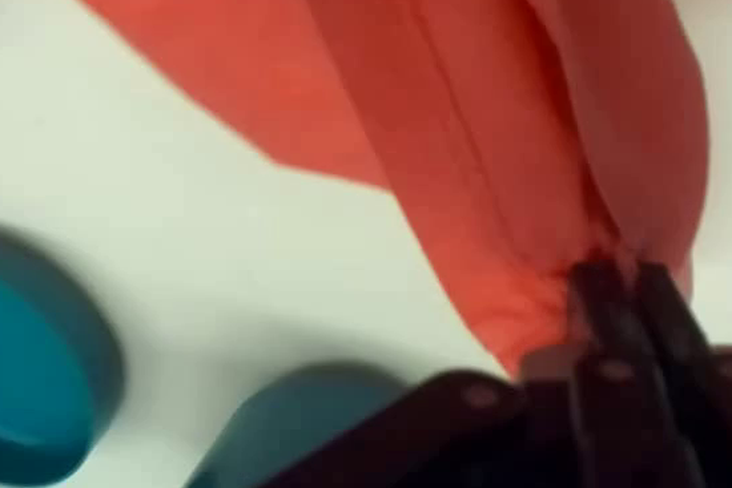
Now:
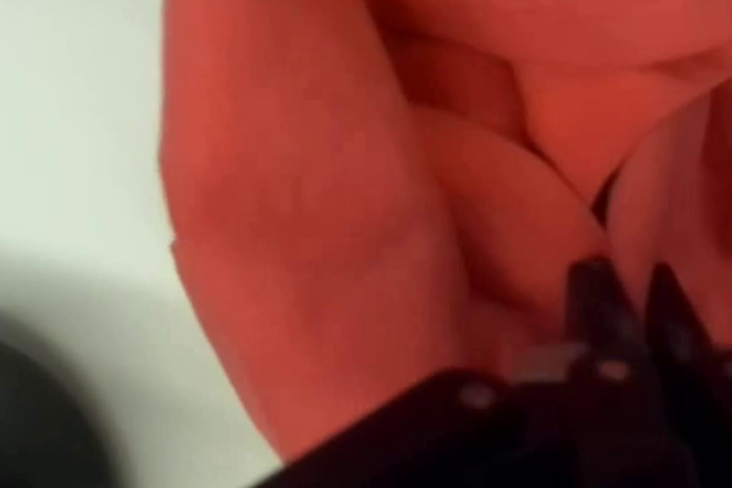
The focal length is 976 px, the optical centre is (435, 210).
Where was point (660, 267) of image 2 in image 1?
moved
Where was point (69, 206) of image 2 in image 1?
out of view
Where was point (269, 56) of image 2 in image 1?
out of view
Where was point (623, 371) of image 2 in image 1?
on the gripper
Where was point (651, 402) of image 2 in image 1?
on the gripper
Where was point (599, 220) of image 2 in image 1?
out of view
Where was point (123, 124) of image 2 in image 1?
out of view
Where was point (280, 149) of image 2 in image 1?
out of view
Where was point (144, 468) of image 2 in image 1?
out of view
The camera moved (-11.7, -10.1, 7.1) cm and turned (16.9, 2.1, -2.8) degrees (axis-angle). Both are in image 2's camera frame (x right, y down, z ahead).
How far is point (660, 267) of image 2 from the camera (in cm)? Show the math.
Match in image 1: it moved, so can't triangulate
Depth ≈ 16.2 cm
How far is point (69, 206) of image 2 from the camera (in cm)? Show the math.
Match in image 1: out of view, so can't triangulate
Depth ≈ 26.9 cm
